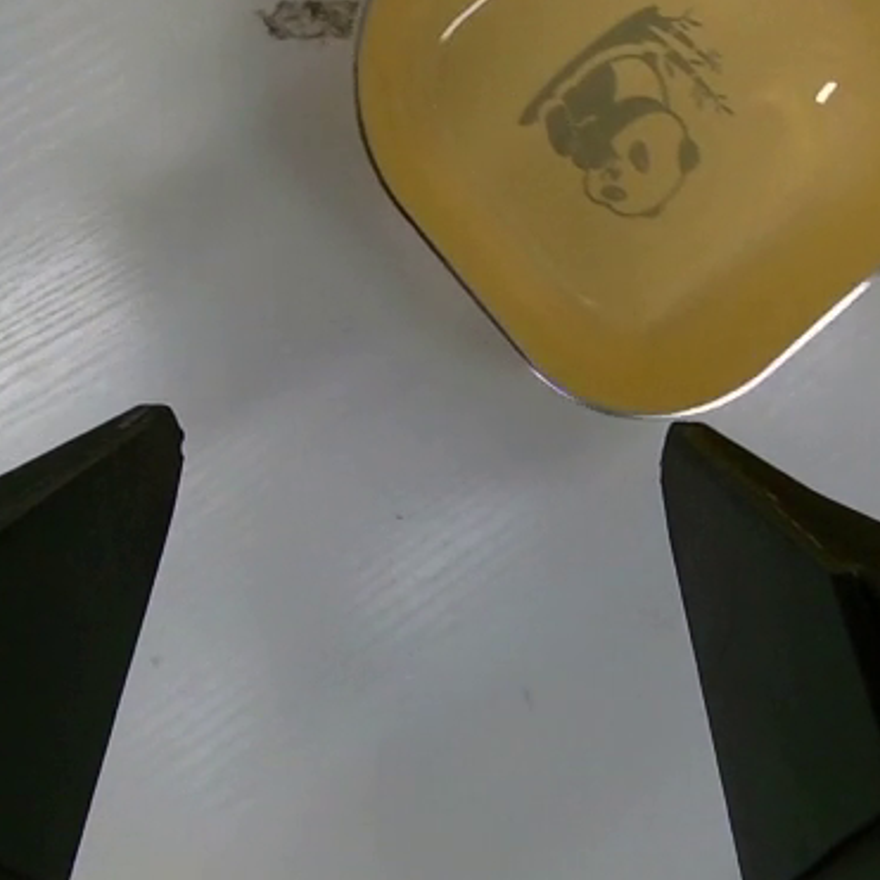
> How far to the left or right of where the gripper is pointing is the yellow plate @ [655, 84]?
Right: 6.1 cm
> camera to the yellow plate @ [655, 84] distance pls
25.8 cm
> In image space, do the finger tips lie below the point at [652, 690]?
No
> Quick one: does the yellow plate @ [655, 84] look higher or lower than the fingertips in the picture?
Higher
